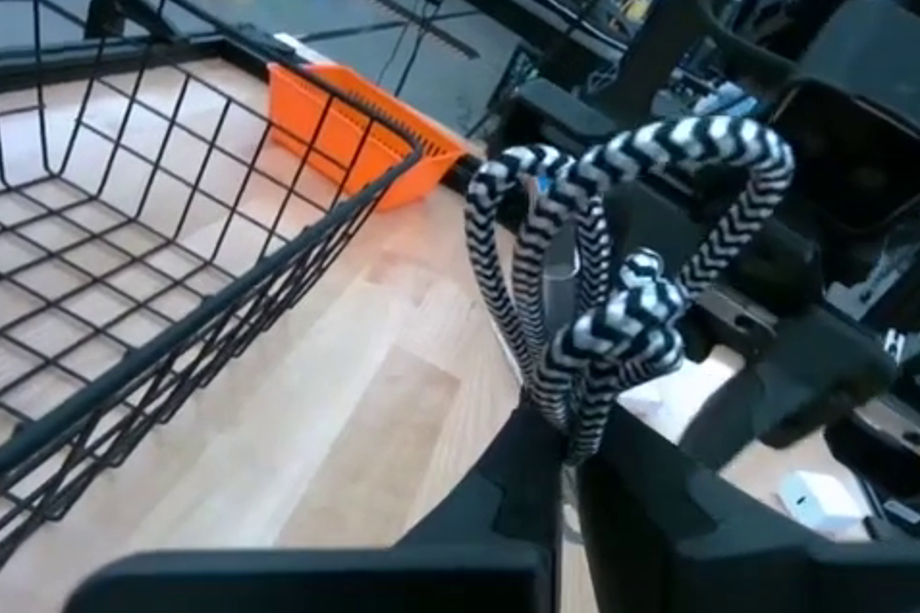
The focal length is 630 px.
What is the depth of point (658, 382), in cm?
51.6
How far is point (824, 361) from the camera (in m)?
0.173
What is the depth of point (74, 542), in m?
0.206
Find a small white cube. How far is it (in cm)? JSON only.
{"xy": [824, 506], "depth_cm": 43.6}
